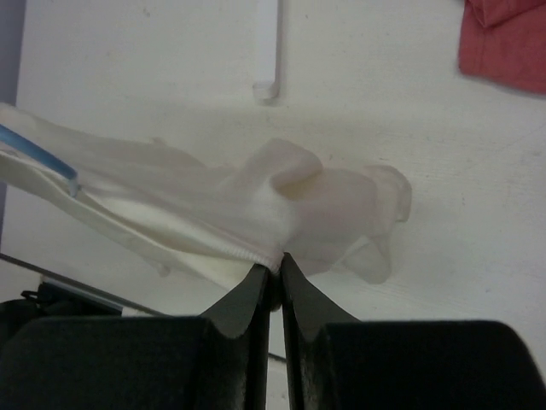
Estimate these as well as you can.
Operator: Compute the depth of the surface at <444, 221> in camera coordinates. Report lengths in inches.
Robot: I'd estimate 14.7 inches.
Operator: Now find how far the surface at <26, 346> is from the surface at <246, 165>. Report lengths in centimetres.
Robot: It comes to 42.0 centimetres.
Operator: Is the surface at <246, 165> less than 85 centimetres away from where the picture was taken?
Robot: yes
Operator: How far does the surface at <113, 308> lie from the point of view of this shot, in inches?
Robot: Depth: 21.5 inches.
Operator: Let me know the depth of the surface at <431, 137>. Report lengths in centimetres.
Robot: 37.8 centimetres, roughly.
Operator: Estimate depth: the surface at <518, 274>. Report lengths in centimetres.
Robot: 34.8 centimetres or so.
